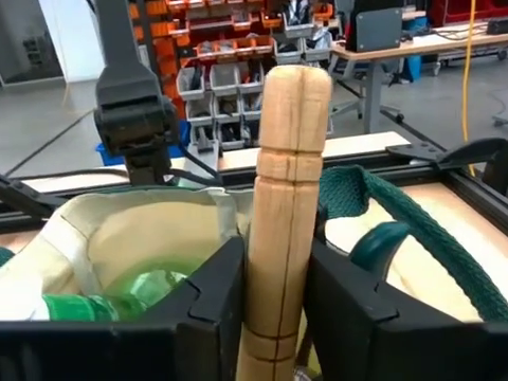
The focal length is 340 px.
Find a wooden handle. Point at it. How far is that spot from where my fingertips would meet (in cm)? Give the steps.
Where the fingertips would meet: pixel (269, 250), depth ≈ 10.9 cm
Wooden handle: pixel (296, 90), depth ≈ 7.8 cm
Forward = object depth - fingertip depth = 7.8 - 10.9 = -3.1 cm
Right of the fingertips ≈ 0.3 cm
Down from the fingertips ≈ -4.2 cm
Straight-line distance = √(forward² + right² + down²) = √((-3.1)² + 0.3² + (-4.2)²) = 5.2 cm
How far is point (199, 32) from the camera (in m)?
1.930
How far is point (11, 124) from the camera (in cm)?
407.6
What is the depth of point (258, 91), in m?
1.928
